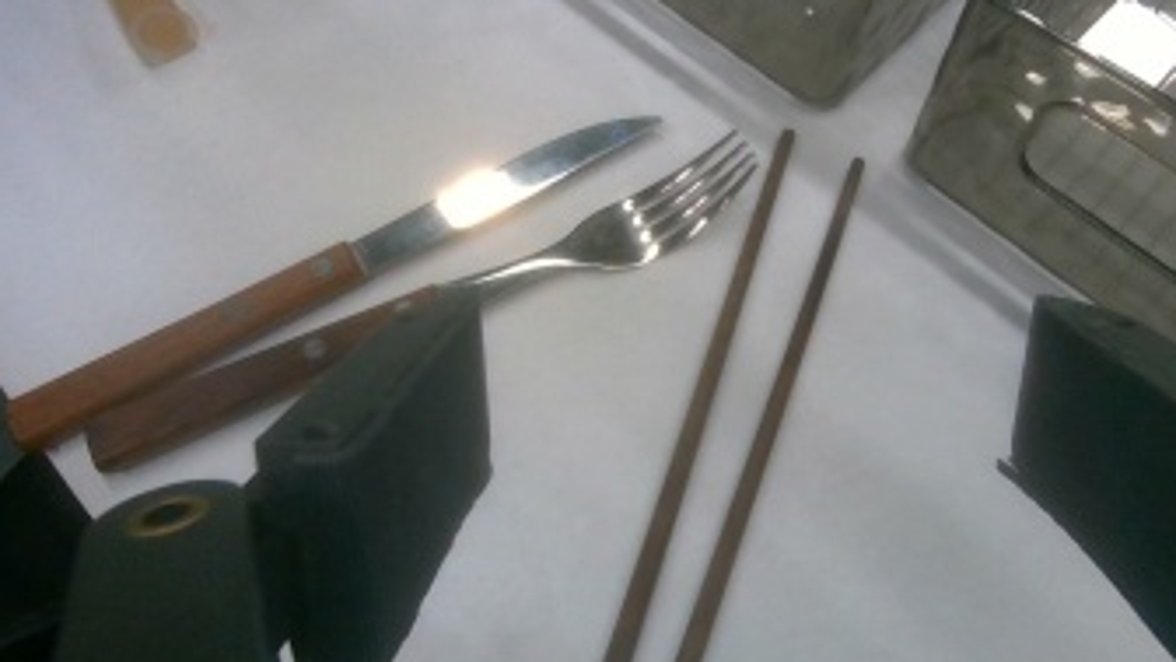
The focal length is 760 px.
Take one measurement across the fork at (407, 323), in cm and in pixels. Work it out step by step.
True size ≈ 20.7 cm
Opposite edges: (97, 462), (755, 168)
Apparent size = √((755 - 97)² + (462 - 168)²) = 721 px
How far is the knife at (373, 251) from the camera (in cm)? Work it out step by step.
True size ≈ 20.2 cm
Opposite edges: (12, 432), (644, 116)
Apparent size = √((644 - 12)² + (432 - 116)²) = 707 px
Distance from the camera = focal length × true size / apparent size = 760 × 20.2 / 707 = 21.7 cm
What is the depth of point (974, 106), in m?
0.218
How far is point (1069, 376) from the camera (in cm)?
8.8
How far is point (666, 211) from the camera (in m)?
0.248
